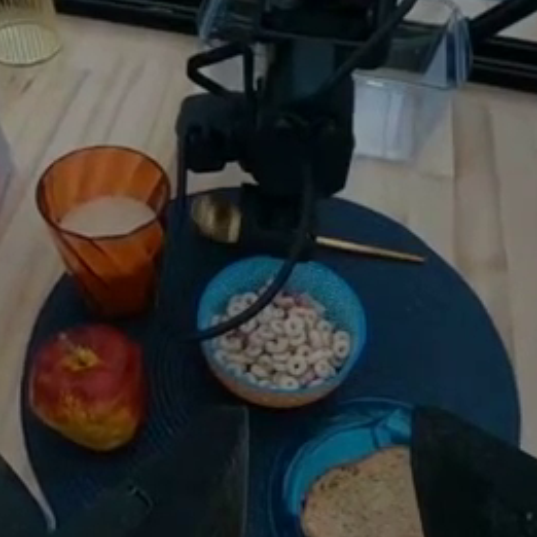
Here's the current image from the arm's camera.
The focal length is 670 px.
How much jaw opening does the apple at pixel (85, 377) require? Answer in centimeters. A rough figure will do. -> 7 cm
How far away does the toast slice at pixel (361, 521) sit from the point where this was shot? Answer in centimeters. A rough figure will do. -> 45 cm
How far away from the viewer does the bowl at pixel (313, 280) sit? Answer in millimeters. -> 513 mm
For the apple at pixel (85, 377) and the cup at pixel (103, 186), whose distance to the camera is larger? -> The cup
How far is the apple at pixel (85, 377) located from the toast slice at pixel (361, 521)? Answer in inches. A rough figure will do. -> 8 in
